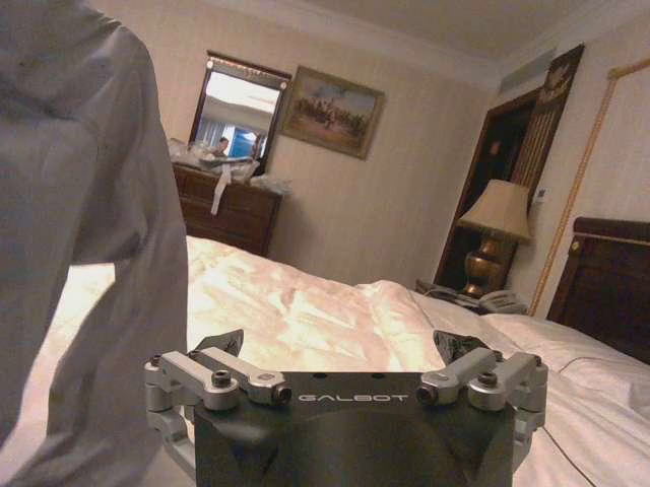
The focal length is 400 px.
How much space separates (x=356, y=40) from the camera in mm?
3547

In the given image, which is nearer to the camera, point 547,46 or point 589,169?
point 589,169

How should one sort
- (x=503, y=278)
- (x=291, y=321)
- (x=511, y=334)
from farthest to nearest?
(x=503, y=278) → (x=511, y=334) → (x=291, y=321)

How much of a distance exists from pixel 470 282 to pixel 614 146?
105.5 cm

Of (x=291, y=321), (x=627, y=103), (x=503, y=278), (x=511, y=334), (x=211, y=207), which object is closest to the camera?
(x=291, y=321)

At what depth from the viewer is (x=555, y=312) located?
6.429 feet

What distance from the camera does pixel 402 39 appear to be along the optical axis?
356.4 centimetres

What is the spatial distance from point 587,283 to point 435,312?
0.94 meters

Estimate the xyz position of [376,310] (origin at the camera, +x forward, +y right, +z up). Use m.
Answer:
(1.399, 0.197, -0.227)

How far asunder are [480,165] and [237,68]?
92.45 inches

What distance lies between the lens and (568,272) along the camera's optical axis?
1.94 meters

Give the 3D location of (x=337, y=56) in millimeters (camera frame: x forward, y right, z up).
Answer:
(3558, 156, 1716)

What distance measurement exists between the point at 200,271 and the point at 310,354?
0.57 metres

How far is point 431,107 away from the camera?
3661 mm

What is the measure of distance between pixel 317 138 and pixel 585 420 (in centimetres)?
325.5

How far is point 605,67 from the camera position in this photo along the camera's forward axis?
2.20 meters

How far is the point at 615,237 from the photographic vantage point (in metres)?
1.71

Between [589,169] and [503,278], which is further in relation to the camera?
[503,278]

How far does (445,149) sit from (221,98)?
209.6 centimetres

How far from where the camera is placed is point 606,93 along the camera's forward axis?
212.4 centimetres

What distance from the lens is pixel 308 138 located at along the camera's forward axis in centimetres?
363.7

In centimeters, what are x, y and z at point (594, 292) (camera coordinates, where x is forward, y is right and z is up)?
(177.3, 123.6, -20.9)

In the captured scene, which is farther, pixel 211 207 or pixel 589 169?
pixel 211 207
